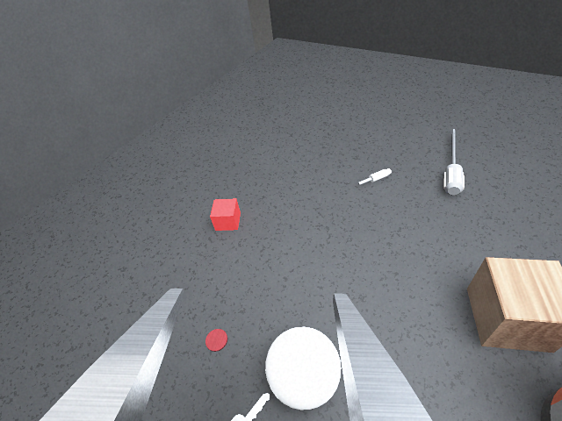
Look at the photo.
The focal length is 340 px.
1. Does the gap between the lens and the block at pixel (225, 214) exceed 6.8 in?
Yes
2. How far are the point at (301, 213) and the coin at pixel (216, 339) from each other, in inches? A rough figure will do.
7 in
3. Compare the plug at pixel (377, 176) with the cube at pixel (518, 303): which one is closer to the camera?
The cube
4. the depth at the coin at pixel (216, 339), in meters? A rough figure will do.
0.30 m
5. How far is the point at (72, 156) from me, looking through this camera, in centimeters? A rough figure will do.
56 cm
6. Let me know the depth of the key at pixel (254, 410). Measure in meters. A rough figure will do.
0.26 m
